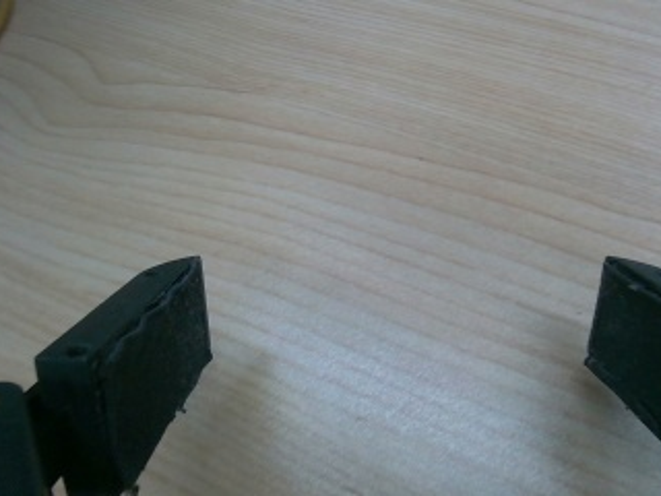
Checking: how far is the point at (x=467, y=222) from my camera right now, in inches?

The depth is 5.4 in.

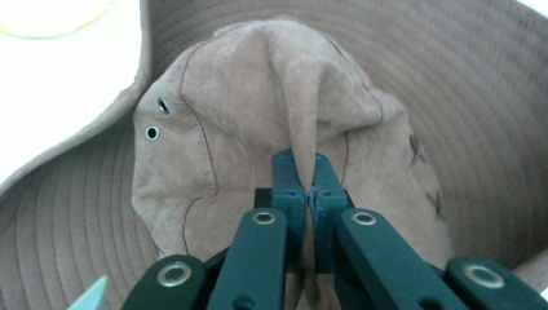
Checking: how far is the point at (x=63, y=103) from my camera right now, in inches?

The depth is 8.7 in.

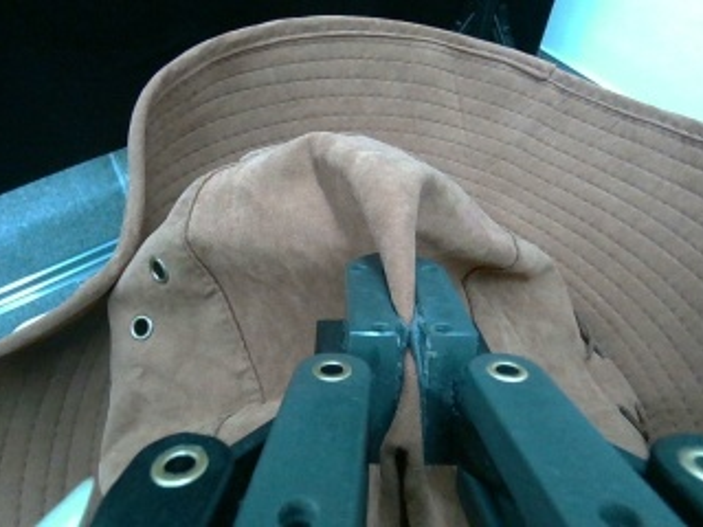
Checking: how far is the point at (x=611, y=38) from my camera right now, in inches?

The depth is 51.6 in.

